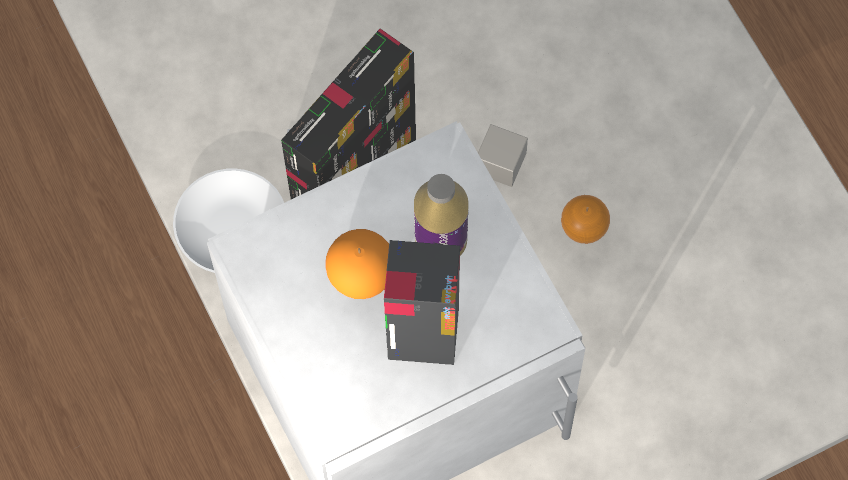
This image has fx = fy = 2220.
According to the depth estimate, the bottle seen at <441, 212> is 244 centimetres from the camera.
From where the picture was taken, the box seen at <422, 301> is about 232 centimetres away.
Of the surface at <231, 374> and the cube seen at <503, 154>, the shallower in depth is the cube seen at <503, 154>.
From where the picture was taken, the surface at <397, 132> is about 277 centimetres away.
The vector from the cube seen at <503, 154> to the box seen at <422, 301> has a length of 56 centimetres.
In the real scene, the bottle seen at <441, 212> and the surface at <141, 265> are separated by 144 centimetres, point to point.
